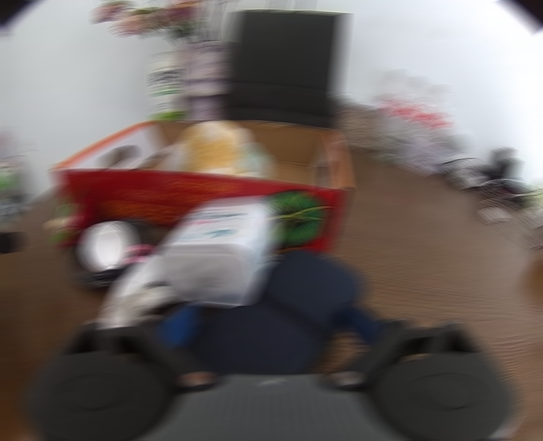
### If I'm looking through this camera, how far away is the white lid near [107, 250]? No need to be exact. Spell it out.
eighteen centimetres

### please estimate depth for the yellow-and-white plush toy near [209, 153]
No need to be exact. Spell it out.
twenty-three centimetres

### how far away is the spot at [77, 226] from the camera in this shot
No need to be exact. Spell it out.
twenty centimetres

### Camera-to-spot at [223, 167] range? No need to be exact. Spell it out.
twenty-three centimetres

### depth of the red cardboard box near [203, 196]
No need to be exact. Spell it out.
twenty-one centimetres

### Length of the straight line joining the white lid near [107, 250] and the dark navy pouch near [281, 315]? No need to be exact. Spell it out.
fifteen centimetres

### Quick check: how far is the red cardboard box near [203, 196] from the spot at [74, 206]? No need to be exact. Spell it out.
fifteen centimetres

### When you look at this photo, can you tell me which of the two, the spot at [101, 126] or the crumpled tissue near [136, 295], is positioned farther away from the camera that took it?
the spot at [101, 126]

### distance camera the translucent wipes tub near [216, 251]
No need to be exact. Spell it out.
fourteen centimetres

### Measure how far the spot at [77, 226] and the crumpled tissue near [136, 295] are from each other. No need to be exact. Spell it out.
fourteen centimetres

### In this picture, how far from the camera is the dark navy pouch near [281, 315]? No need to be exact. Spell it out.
fifteen centimetres

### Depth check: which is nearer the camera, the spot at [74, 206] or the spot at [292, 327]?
the spot at [292, 327]

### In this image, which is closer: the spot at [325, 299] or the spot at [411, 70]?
the spot at [325, 299]

